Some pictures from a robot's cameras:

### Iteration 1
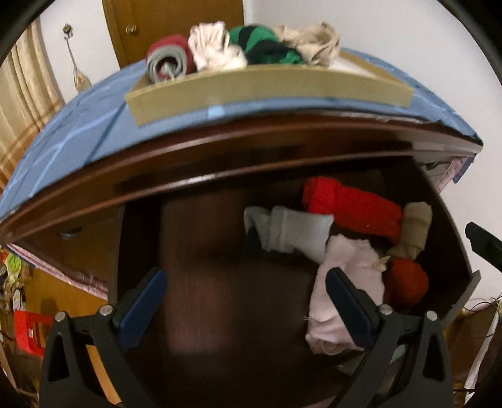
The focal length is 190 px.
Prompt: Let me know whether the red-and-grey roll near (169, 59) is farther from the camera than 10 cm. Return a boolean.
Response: true

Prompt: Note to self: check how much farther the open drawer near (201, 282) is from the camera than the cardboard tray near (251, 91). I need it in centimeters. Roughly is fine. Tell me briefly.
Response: Something like 8 cm.


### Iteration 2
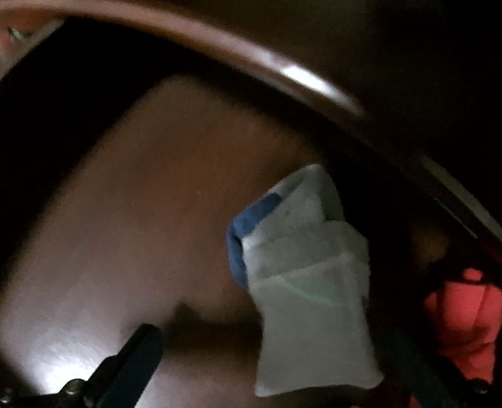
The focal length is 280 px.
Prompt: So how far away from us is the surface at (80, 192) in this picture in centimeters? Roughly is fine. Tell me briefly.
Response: That's 14 cm.

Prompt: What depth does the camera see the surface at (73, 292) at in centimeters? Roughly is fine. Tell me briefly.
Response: It's roughly 13 cm from the lens.

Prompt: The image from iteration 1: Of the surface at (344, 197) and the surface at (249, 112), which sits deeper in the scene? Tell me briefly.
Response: Probably the surface at (344, 197).

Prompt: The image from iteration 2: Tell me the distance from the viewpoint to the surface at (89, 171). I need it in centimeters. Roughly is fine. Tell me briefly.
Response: Around 14 cm.

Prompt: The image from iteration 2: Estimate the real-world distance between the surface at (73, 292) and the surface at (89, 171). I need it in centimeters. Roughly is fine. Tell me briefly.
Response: Looks like 7 cm.

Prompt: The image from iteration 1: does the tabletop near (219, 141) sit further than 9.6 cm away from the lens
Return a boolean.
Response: true

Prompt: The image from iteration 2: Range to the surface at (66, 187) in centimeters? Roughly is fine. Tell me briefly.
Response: Roughly 14 cm.

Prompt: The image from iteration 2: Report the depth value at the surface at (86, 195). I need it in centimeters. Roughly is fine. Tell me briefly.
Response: The camera is 14 cm from the surface at (86, 195).

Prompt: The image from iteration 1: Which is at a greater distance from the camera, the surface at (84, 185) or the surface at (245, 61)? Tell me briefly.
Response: I'd go with the surface at (245, 61).

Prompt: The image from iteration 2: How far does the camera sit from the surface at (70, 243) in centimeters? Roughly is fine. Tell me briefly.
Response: That's 13 cm.

